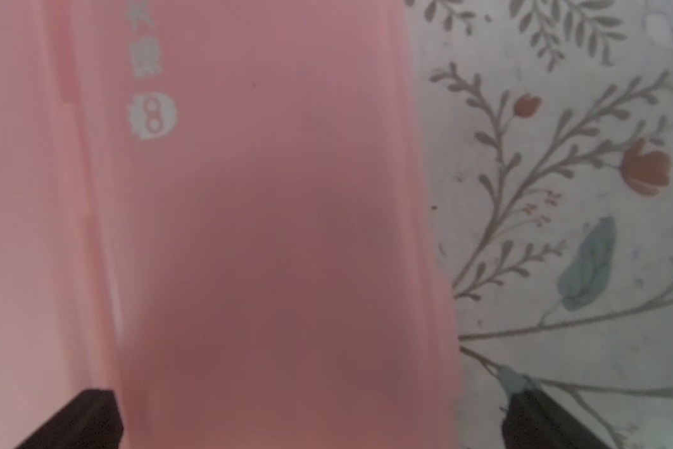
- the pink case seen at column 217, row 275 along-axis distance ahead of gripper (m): 0.028
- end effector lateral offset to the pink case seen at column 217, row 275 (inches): left by 1.0
